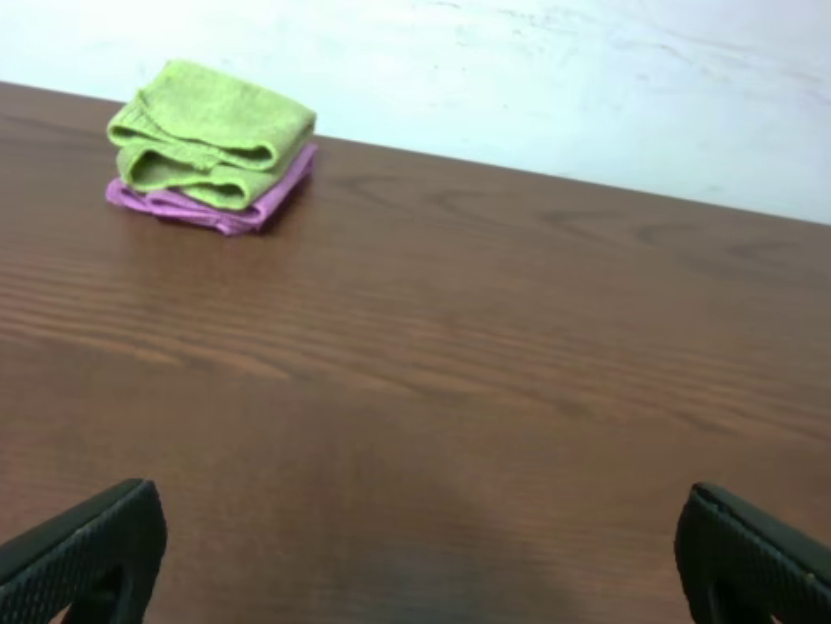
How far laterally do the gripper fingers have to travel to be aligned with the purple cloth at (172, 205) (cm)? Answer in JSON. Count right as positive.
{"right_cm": -17.8}
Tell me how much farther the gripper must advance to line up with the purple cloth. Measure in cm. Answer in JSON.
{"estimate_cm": 32.7}
